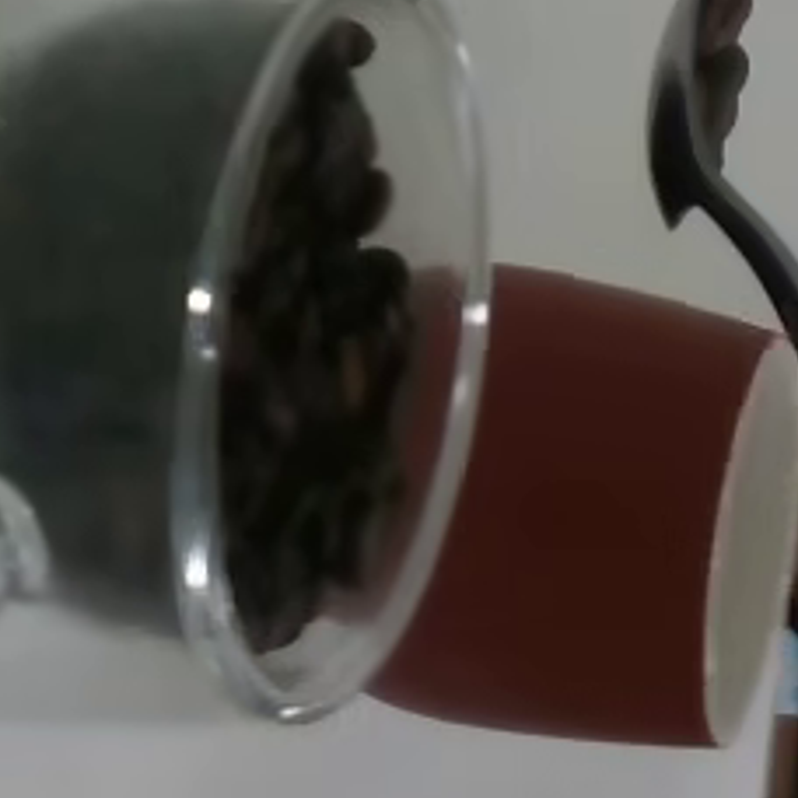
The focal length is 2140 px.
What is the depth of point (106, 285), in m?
0.216
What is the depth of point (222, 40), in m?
0.228
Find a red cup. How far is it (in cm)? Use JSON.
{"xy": [607, 586], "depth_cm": 38.6}
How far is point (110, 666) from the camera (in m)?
0.371
